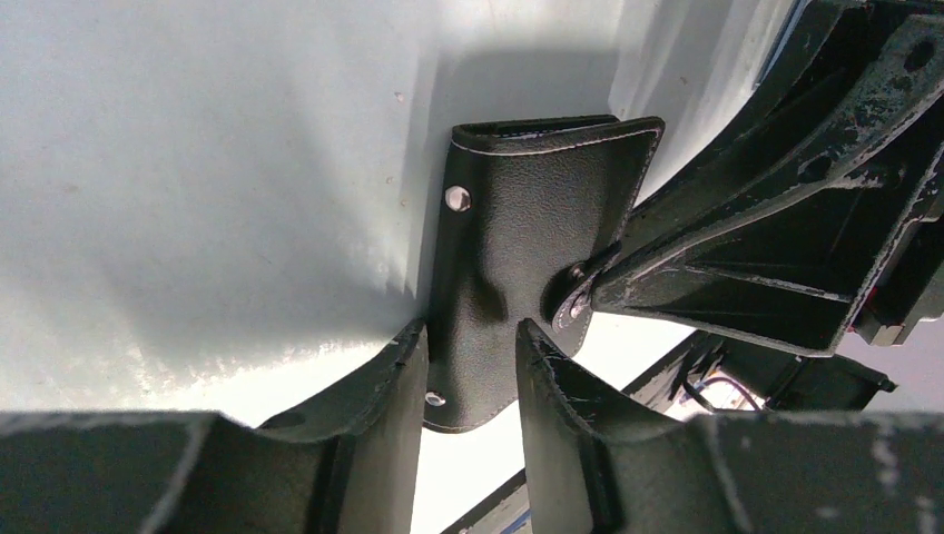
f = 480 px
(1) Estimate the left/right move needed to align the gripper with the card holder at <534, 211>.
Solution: 18 millimeters to the right.
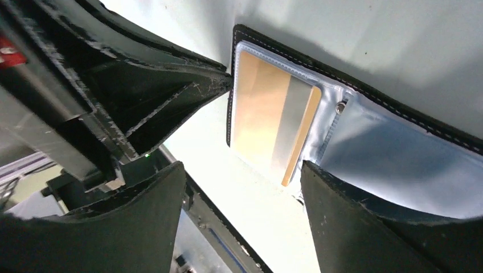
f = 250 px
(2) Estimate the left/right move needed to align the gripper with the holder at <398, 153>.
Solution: 66 millimeters to the right.
